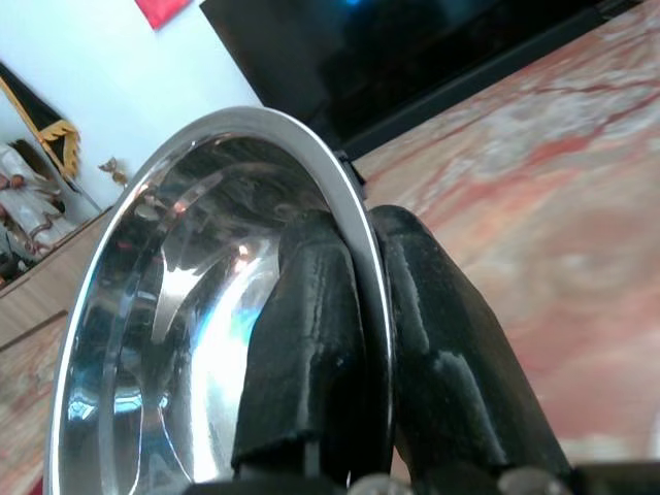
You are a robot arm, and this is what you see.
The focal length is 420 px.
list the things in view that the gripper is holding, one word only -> bowl
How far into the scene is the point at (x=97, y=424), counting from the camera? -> 0.156 m.
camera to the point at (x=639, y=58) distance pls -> 0.429 m.
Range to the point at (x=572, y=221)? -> 0.285 m.
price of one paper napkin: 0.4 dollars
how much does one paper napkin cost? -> 0.4 dollars
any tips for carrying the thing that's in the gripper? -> keep a firm pinch on the rim so the smooth metal doesn't slip or twist.
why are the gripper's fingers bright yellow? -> they're not yellow, the fingers are black with some scuff marks.
